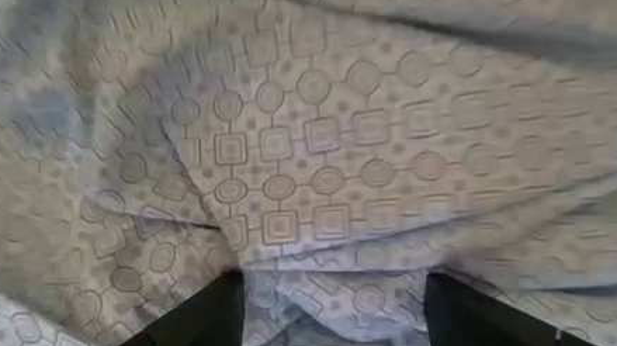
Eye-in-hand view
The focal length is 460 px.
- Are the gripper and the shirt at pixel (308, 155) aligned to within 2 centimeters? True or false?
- false
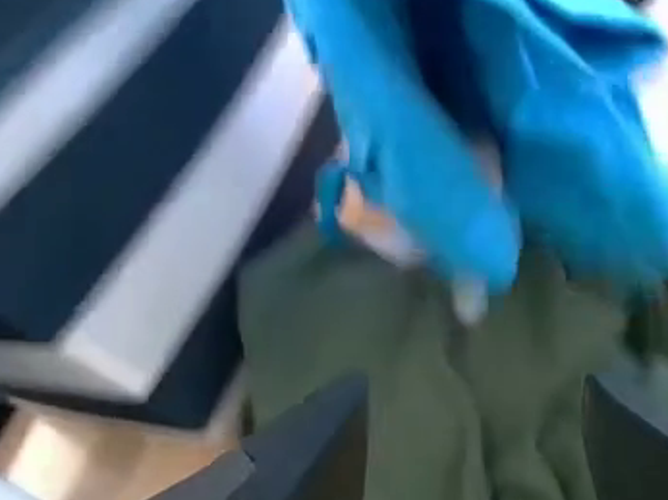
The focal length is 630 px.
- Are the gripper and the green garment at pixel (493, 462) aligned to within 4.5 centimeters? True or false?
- false
